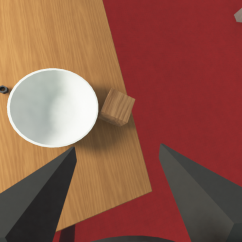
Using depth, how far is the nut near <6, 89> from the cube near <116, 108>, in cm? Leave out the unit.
20.0
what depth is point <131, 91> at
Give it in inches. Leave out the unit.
54.9
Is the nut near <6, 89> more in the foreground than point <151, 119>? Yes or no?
Yes
